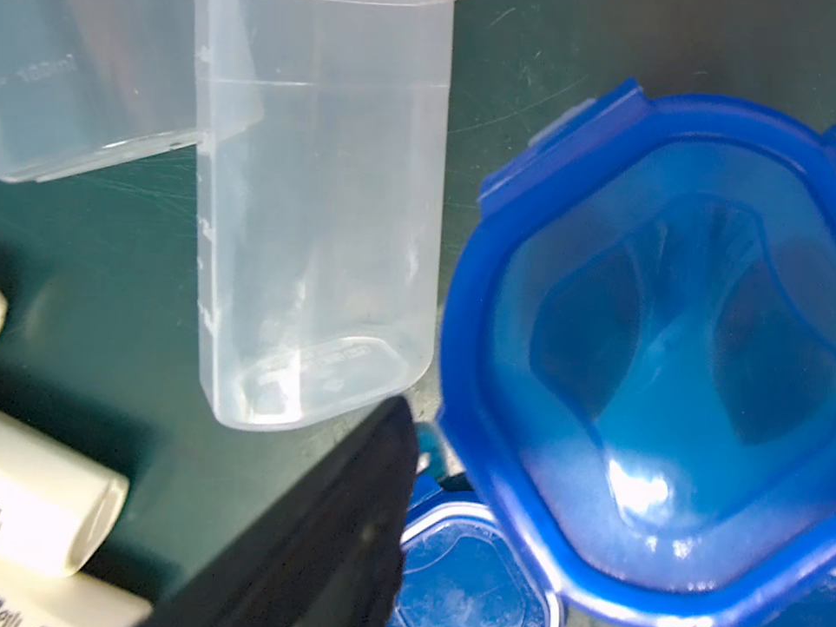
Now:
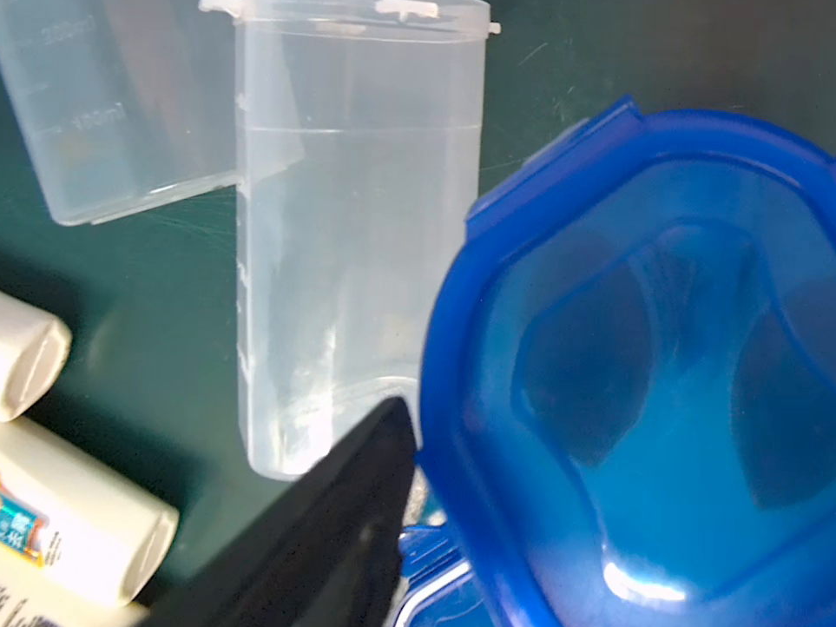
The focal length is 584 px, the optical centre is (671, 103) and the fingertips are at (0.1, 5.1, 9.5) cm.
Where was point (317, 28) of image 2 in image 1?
out of view
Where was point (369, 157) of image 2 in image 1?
[336, 117]
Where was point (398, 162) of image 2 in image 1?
[365, 123]
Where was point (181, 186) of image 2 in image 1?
[135, 142]
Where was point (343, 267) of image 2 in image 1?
[310, 227]
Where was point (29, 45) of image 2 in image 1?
out of view
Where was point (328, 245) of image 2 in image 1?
[295, 204]
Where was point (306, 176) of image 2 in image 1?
[269, 136]
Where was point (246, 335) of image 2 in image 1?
[209, 291]
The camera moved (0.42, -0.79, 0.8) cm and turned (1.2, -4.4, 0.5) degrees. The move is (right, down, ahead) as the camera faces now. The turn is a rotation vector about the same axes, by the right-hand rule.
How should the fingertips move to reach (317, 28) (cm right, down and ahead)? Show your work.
Match in image 1: out of view, so can't triangulate
Depth ≈ 17.4 cm
Right of the camera = (x − centre x) × depth ÷ focal length = (317 − 671) × 17.4 ÷ 584 = -10.5 cm
Down from the camera = (y − centre y) × depth ÷ focal length = (28 − 103) × 17.4 ÷ 584 = -2.2 cm
Offset = (right, down, depth) − fingertips = (-10.5, -2.2, 17.4) − (0.1, 5.1, 9.5) = (-10.6, -7.3, 7.9) cm
If I closed now, would that point be between the fingertips? no
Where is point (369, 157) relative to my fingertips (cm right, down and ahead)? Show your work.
Match in image 1: (336, 117)
Lens distortion: small, but non-square pixels can throw off triangulation
Depth ≈ 18.1 cm
Right of the camera = (x − centre x) × depth ÷ focal length = (369 − 671) × 18.1 ÷ 584 = -9.4 cm
Down from the camera = (y − centre y) × depth ÷ focal length = (157 − 103) × 18.1 ÷ 584 = 1.7 cm
Offset = (right, down, depth) − fingertips = (-9.4, 1.7, 18.1) − (0.1, 5.1, 9.5) = (-9.5, -3.4, 8.6) cm
If I closed now, would that point be between the fingertips? no
